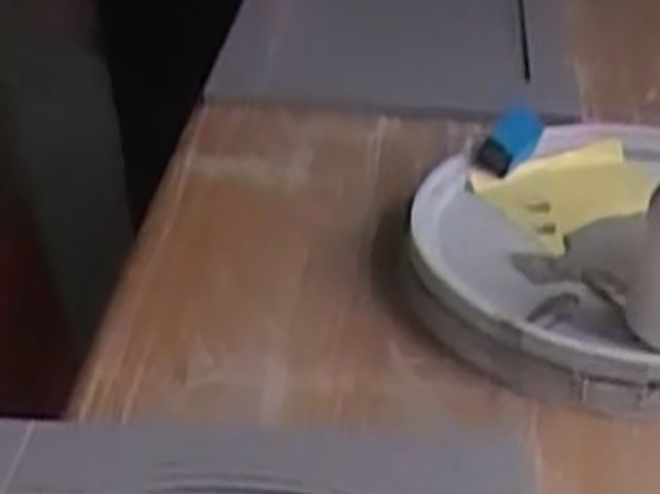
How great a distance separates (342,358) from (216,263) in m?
0.23

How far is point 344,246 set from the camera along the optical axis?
0.92 m

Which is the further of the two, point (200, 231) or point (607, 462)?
point (200, 231)

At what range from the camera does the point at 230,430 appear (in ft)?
2.30

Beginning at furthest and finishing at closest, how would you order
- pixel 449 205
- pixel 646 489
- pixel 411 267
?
1. pixel 449 205
2. pixel 411 267
3. pixel 646 489

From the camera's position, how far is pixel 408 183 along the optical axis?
2.984 ft

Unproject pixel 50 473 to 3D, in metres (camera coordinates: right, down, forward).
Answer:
(-0.142, 0.116, 0.700)

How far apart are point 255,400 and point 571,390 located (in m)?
0.18

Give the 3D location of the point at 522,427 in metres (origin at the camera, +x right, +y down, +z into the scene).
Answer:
(0.104, 0.098, 0.721)

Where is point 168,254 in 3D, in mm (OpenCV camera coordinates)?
(-124, 6, 1051)

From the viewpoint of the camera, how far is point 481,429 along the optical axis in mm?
723

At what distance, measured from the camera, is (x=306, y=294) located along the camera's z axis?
34.76 inches

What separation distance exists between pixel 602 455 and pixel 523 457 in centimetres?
4.6

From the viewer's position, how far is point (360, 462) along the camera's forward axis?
2.230 ft

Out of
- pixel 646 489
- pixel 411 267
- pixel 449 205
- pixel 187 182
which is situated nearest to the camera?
pixel 646 489

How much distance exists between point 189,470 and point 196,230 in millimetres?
365

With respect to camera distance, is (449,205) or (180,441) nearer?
(180,441)

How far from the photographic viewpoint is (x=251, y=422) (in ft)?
2.34

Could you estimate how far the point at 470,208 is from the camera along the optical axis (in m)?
0.89

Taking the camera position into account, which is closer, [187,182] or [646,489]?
[646,489]

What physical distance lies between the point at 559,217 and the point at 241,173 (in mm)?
240

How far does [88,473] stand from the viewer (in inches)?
27.39

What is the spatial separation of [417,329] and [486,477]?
171 millimetres
